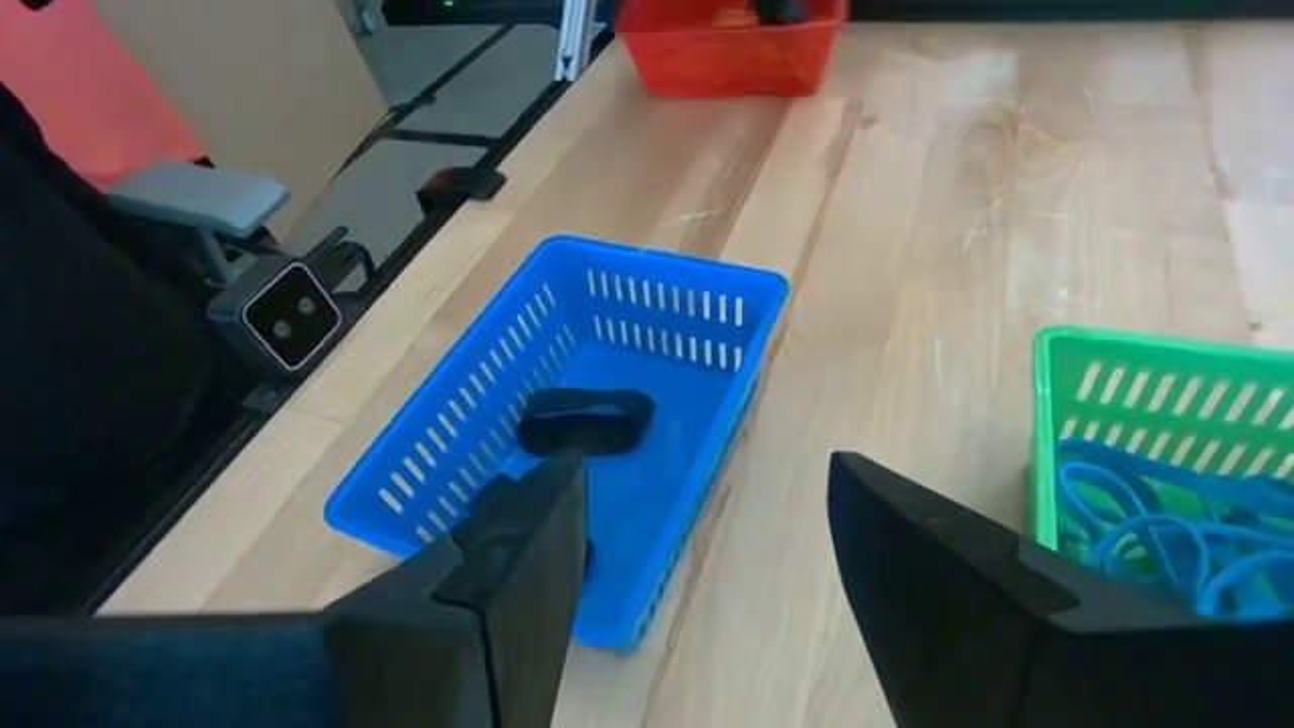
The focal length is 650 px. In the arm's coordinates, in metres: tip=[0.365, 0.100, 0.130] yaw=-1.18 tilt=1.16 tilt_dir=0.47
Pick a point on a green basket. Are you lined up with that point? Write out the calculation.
Green basket: at (1183, 401)
Where the gripper would land if it went straight down: (752, 724)
Gap right in the picture ~ 0.153 m
Gap up in the picture ~ 0.079 m
Picture right, in the arm's axes = (cos(yaw), sin(yaw)) = (cos(-1.18), sin(-1.18)) = (0.381, -0.925)
Picture up, in the arm's axes = (-sin(yaw), cos(yaw)) = (0.925, 0.381)
Move = gap right * picture right + gap up * picture up = 0.153 * (0.381, -0.925) + 0.079 * (0.925, 0.381) = (0.131, -0.111) m
New position = tip + move = (0.365, 0.100) + (0.131, -0.111) = (0.496, -0.011) m
Length of the move = sqrt(0.131**2 + (-0.111)**2) = 0.172 m
Lined up (within 0.02 m)? 0.172 >= 0.02, so no
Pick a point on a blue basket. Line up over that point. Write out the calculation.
Blue basket: at (613, 316)
Where the gripper would land if it went straight down: (752, 724)
Gap right in the picture ~ -0.044 m
Gap up in the picture ~ 0.165 m
Picture right, in the arm's axes = (cos(yaw), sin(yaw)) = (cos(-1.18), sin(-1.18)) = (0.381, -0.925)
Picture up, in the arm's axes = (-sin(yaw), cos(yaw)) = (0.925, 0.381)
Move = gap right * picture right + gap up * picture up = -0.044 * (0.381, -0.925) + 0.165 * (0.925, 0.381) = (0.136, 0.104) m
New position = tip + move = (0.365, 0.100) + (0.136, 0.104) = (0.501, 0.204) m
Length of the move = sqrt(0.136**2 + 0.104**2) = 0.171 m
Lined up before moving (within 0.02 m)? 0.171 >= 0.02, so no
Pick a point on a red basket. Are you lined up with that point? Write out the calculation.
Red basket: at (698, 59)
Where the gripper would land if it went straight down: (752, 724)
Gap right in the picture ~ 0.009 m (measured parallel to the ground, though from here the point appears left of the landing spot)
Gap up in the picture ~ 0.385 m
Picture right, in the arm's axes = (cos(yaw), sin(yaw)) = (cos(-1.18), sin(-1.18)) = (0.381, -0.925)
Picture up, in the arm's axes = (-sin(yaw), cos(yaw)) = (0.925, 0.381)
Move = gap right * picture right + gap up * picture up = 0.009 * (0.381, -0.925) + 0.385 * (0.925, 0.381) = (0.360, 0.138) m
New position = tip + move = (0.365, 0.100) + (0.360, 0.138) = (0.725, 0.238) m
Length of the move = sqrt(0.360**2 + 0.138**2) = 0.386 m
Lined up (within 0.02 m)? 0.386 >= 0.02, so no
